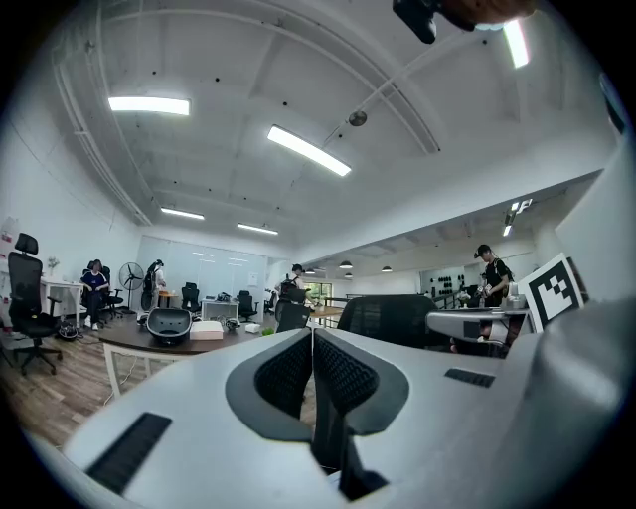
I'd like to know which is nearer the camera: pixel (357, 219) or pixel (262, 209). Should be pixel (357, 219).
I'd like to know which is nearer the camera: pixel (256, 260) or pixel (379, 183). Should be pixel (379, 183).
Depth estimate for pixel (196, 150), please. 2.34 m.
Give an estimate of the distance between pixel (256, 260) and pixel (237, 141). It's about 4.05 m.
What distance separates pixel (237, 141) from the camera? Approximately 2.34 m.
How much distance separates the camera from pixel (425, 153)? Close to 2.11 m.
